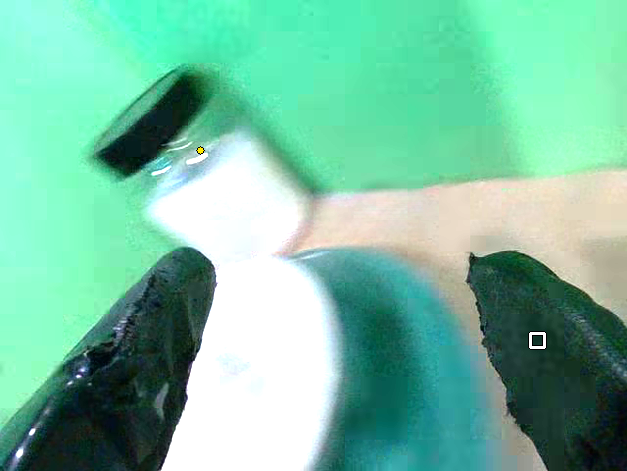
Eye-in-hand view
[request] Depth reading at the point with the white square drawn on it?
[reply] About 0.077 m.
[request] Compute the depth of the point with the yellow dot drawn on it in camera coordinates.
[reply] About 0.286 m.
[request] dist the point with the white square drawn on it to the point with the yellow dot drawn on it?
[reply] About 0.256 m.
